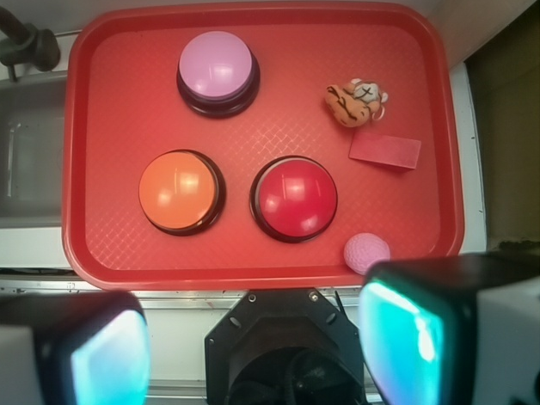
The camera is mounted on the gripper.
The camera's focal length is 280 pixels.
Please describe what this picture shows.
The picture shows an overhead view of a tray holding three push buttons, a small animal figure, a block and a ball, with parts of a gripper visible at the bottom.
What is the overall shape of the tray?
Rectangular with rounded corners
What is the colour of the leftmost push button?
The leftmost push button is orange.
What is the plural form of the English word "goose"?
Geese
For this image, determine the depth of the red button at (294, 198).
The depth is 27.1 cm.
